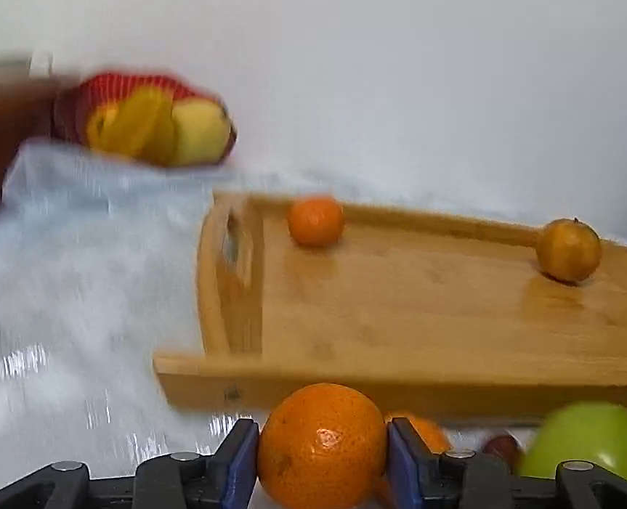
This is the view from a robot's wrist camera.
How far does the camera sit from the point at column 438, row 505 in mm? Reply in plain English.
=> It's roughly 96 mm from the lens.
What's the depth of the point at column 518, row 350 in this frame in mm? Reply in plain English.
=> The depth is 280 mm.
is the point at column 594, row 501 nearer to camera compared to the point at column 184, row 116
Write 1 for yes and 0 for no.
=> 1
Please identify which of the point at column 441, row 75 and the point at column 115, row 345 is nearest the camera. Reply in plain English.
=> The point at column 115, row 345, it seems.
I want to know how far the point at column 594, row 501 is from the point at column 115, row 345. Answer in mm. Reply in plain English.
=> Around 228 mm, point to point.
What is the distance between the camera and the point at column 548, row 204 in mm? Reply in plain English.
=> Looks like 809 mm.
How long would a straight line from the point at column 441, row 75 to the point at column 184, row 116 be in mm? Reply in plain English.
=> The distance is about 384 mm.
Tell me how far it is between the point at column 518, row 350 and the point at column 548, row 204. Answer in mm. Reply in plain English.
=> My estimate is 606 mm.
